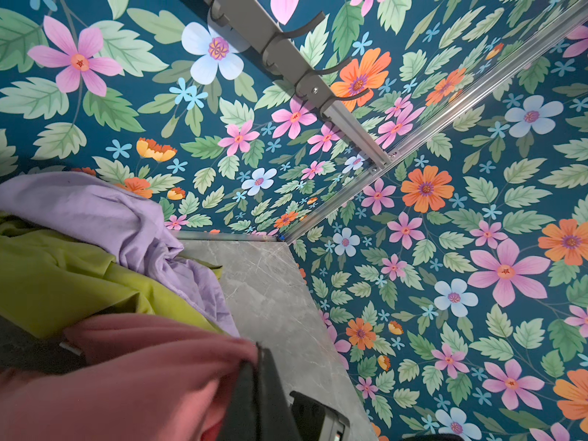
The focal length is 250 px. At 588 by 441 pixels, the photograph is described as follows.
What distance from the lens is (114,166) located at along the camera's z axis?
0.340 metres

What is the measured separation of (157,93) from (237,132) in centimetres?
14.3

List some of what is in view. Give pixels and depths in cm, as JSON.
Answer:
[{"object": "olive-green cloth", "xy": [35, 275], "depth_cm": 16.2}, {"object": "lilac cloth", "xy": [93, 205], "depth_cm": 22.5}]

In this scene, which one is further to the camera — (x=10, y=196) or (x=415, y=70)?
(x=415, y=70)

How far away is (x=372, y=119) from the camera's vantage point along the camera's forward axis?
578 mm

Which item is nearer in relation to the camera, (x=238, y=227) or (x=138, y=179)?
(x=138, y=179)

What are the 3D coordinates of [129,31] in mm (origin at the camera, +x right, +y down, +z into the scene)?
(-169, -181, 232)

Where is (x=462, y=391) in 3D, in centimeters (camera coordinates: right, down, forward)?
(40.6, 39.5, 66.4)

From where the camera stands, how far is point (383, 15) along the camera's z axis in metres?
0.370

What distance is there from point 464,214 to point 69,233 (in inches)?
31.10

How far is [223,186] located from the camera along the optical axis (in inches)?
20.22

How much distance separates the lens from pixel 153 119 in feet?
1.043

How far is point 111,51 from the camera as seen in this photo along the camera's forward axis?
0.775ft

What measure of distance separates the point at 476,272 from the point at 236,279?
584 millimetres

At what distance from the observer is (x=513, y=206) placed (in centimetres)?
63.6

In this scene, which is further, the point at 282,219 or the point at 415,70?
the point at 282,219

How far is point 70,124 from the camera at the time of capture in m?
0.265

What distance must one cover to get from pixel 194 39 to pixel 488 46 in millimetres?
592
